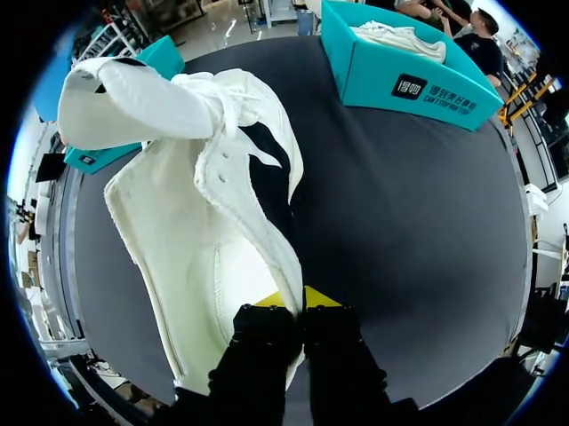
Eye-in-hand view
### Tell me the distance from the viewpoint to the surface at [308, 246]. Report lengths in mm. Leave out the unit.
247

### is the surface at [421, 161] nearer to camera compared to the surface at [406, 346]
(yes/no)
no

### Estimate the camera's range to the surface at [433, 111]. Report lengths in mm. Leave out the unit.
252

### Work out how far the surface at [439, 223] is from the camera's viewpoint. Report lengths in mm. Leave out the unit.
244

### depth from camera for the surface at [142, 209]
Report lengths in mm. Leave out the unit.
103

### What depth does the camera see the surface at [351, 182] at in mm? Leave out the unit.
259

